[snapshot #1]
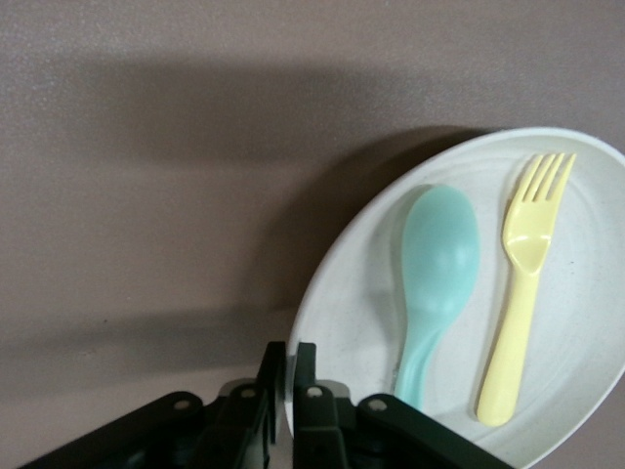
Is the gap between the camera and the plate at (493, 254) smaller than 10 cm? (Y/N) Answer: N
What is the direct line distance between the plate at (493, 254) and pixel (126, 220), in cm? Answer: Approximately 15.9 cm.
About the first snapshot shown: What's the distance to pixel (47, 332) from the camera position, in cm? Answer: It's roughly 13.4 cm from the lens.
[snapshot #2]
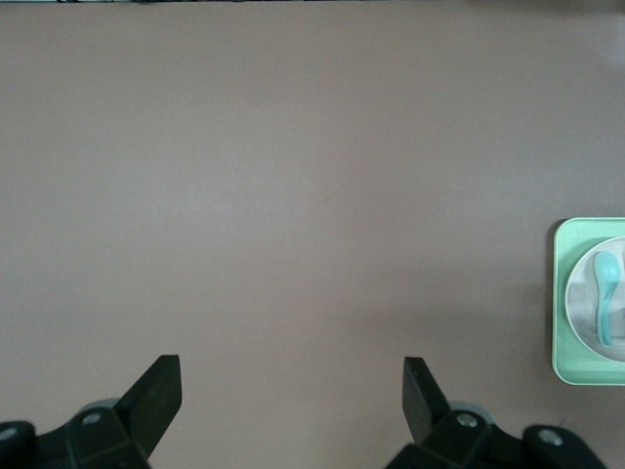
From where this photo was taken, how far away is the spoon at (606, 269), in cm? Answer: Looks like 58.9 cm.
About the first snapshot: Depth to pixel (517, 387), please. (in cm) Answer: Depth: 20.5 cm.
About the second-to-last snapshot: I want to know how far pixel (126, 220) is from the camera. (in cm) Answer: Roughly 13.0 cm.
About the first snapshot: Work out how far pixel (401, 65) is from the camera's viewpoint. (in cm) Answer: 14.0 cm or so.
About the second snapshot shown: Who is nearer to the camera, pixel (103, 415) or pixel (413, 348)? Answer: Pixel (103, 415).
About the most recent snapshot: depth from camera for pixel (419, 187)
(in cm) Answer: About 60.2 cm from the camera.
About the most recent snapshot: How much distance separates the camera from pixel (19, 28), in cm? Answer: 61.5 cm from the camera.
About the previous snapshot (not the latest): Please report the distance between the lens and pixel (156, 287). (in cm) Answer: I'd say 14.1 cm.
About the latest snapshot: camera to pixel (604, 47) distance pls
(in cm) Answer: That's 59.1 cm.
